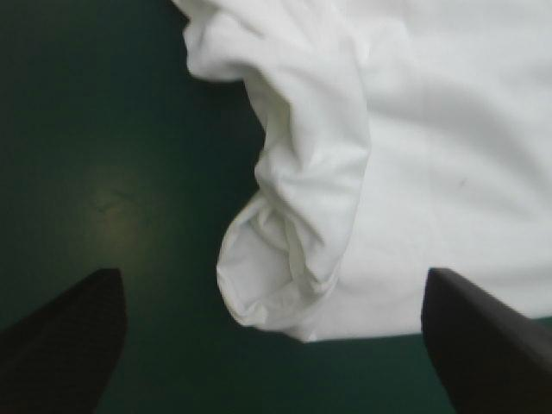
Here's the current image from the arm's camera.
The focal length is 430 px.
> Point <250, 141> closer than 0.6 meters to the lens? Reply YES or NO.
YES.
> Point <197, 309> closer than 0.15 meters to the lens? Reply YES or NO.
NO.
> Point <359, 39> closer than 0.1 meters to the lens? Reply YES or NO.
NO.
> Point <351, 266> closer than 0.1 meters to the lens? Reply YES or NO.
NO.
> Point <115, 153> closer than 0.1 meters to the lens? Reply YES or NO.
NO.
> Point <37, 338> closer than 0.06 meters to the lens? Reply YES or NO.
NO.
